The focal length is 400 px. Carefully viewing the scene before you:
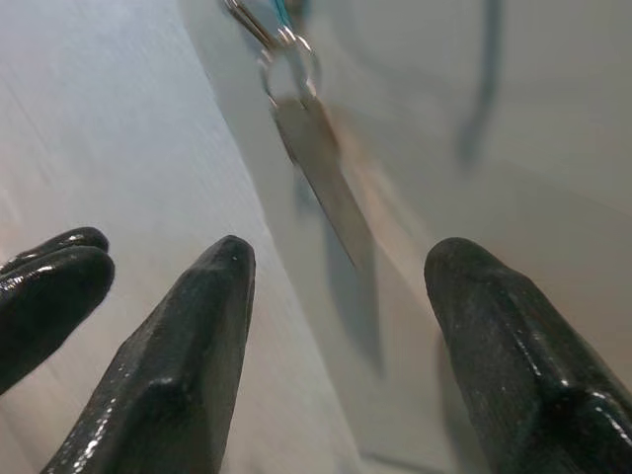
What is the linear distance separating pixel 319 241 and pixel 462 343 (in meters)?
0.08

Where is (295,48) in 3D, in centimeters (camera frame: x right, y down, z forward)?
(-0.7, -6.1, 13.4)

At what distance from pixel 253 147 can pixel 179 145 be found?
0.188ft

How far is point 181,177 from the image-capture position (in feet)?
0.70

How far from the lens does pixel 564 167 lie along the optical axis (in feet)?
0.31

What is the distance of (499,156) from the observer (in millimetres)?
103

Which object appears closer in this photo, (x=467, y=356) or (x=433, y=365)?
(x=467, y=356)

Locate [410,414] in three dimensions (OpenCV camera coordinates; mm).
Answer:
(38, 73, 160)

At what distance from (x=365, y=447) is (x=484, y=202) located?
13.7 centimetres

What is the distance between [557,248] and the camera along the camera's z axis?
10.1 centimetres

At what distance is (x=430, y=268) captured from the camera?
0.11 metres

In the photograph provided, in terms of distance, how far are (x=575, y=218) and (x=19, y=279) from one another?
157 millimetres

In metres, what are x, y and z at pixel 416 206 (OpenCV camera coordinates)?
(0.031, -0.007, 0.125)

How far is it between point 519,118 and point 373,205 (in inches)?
2.06

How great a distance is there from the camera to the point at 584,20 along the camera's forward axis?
83 millimetres

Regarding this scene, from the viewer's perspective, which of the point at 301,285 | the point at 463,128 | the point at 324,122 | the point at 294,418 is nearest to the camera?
the point at 463,128

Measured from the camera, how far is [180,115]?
19.4 cm

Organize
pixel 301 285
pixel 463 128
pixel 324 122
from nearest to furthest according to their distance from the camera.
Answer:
pixel 463 128
pixel 324 122
pixel 301 285

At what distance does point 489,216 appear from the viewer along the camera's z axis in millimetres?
111

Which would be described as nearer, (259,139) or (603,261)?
(603,261)

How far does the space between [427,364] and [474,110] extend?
9.0 centimetres

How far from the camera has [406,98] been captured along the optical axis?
11.4 centimetres

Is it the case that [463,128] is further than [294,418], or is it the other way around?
[294,418]
